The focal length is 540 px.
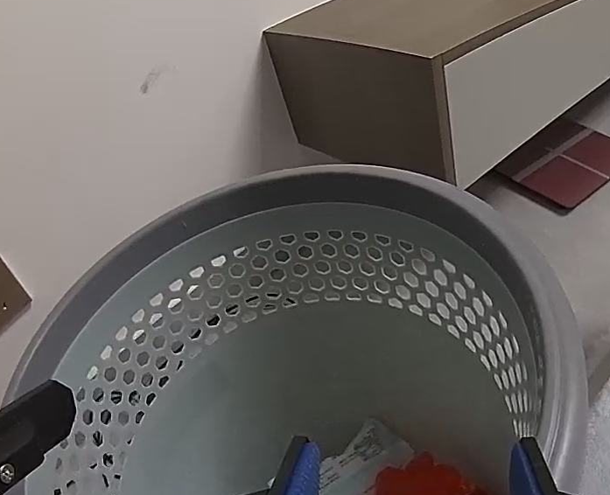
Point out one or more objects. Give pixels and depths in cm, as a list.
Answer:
- red floor scale (573, 164): 92.5 cm
- grey perforated basket (324, 184): 28.5 cm

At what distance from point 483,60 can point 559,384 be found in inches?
20.56

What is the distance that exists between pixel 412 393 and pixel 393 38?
17.28 inches

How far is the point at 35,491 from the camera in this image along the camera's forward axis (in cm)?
21.6

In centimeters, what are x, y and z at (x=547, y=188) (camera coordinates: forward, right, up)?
(89.2, 42.6, 11.6)

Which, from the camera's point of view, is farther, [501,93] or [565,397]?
[501,93]

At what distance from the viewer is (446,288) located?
26.7 centimetres

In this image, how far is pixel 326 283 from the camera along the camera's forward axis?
0.32m

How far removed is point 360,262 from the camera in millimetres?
303

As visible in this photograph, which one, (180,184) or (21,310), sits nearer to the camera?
(21,310)

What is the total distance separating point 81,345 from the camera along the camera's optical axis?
28.0 cm

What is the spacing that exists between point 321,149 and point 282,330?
1.702 ft

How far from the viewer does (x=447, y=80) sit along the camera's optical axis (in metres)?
0.56

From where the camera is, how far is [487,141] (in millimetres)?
662

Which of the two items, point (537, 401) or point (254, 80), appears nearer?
point (537, 401)

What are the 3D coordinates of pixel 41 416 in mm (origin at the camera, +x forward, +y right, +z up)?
(137, -78, -45)

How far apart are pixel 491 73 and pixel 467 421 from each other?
1.506 feet

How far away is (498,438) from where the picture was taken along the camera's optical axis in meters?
0.27
